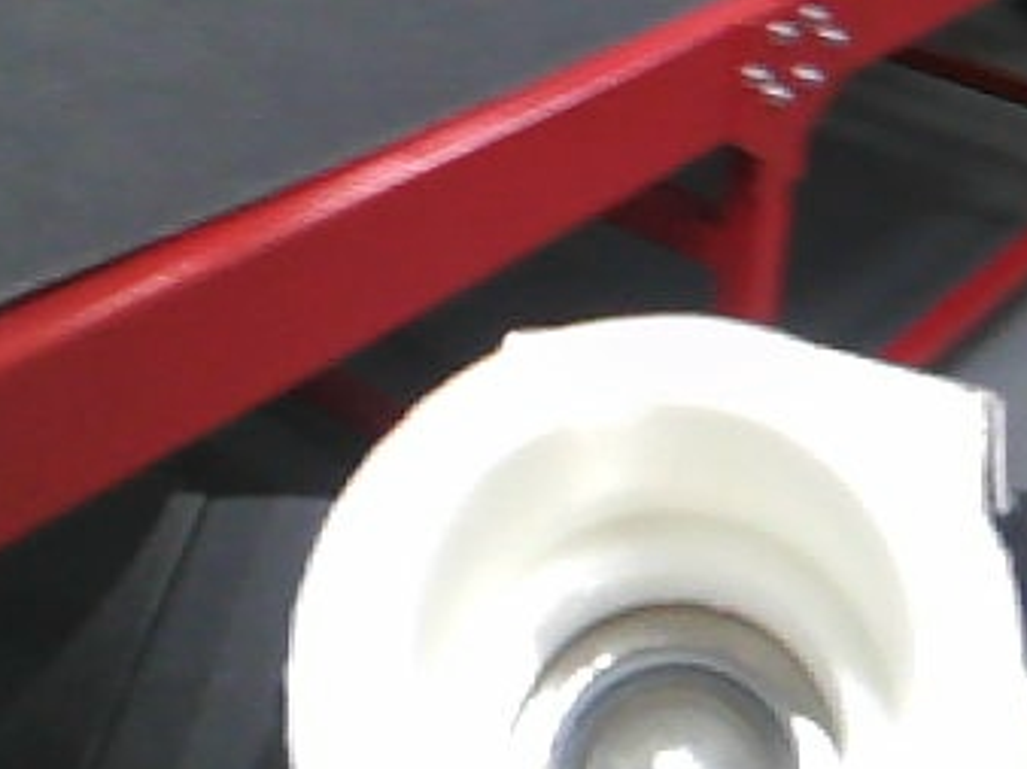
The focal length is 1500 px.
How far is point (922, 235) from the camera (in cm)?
228.3
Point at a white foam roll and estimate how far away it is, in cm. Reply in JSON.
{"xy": [618, 469], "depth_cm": 11.7}
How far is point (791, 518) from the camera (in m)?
0.115
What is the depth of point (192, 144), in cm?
84.1
